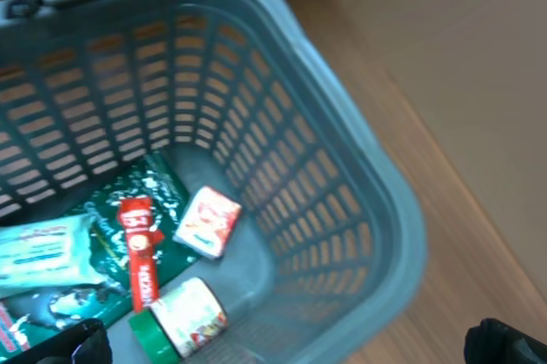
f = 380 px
- how far is the green lid located at column 146, row 328 in front of gripper along the direction its pointing
1) 21.7 cm
2) 41.0 cm
3) 146.5 cm
4) 77.5 cm
- 1)
- Is the green lid located at column 146, row 328 left or right of the gripper, and by how much?
1) 15.0 cm to the left
2) 15.0 cm to the right
- 1)
